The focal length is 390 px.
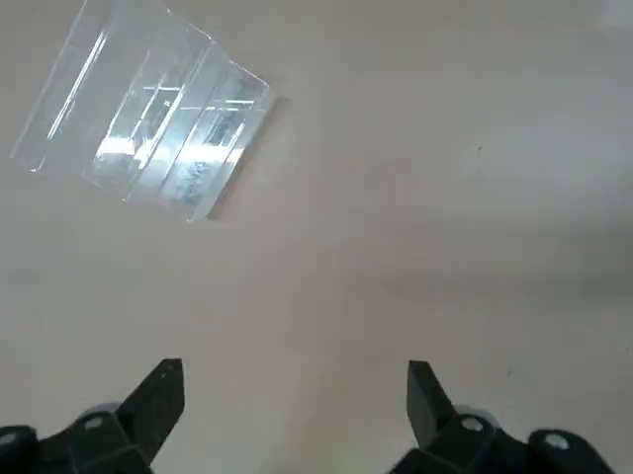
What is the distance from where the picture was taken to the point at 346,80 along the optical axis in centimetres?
60.4

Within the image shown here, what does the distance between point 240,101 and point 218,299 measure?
1.086 feet

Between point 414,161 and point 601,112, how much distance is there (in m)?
0.302

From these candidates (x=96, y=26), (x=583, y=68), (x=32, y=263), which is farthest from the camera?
(x=32, y=263)

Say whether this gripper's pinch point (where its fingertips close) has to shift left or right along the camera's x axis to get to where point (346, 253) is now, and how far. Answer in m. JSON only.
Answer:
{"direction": "right", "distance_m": 0.056}

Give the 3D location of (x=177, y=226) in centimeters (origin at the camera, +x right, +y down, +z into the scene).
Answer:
(-23.7, -2.7, 64.6)

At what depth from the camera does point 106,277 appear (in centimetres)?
66.3

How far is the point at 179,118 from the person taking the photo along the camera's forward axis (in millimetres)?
594

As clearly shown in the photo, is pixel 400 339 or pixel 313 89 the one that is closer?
pixel 313 89

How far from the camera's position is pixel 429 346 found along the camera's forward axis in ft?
2.184

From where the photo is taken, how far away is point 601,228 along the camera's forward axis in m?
0.628

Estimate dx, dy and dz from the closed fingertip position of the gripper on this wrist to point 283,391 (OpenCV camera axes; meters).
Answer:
(-0.054, 0.217, 0.530)

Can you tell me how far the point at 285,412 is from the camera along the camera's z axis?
692 mm

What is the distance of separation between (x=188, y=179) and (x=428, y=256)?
41.5 cm

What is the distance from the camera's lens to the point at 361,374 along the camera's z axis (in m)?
0.677

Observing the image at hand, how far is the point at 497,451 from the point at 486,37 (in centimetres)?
65.7

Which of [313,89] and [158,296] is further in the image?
[158,296]

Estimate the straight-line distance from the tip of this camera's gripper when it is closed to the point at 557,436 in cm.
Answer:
9.3

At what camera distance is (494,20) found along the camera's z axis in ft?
1.921

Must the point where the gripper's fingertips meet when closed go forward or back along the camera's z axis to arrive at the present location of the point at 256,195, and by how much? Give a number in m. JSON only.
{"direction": "forward", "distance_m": 0.479}

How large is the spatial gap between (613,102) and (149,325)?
33.42 inches

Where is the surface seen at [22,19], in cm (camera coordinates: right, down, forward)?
(-46.4, -35.1, 59.9)

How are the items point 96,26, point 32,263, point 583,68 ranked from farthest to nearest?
1. point 32,263
2. point 583,68
3. point 96,26

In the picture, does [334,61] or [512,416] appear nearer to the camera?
[334,61]

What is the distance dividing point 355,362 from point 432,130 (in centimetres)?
41.3

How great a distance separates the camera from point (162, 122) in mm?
594

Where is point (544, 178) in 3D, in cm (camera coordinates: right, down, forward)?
(36.7, -10.5, 61.9)
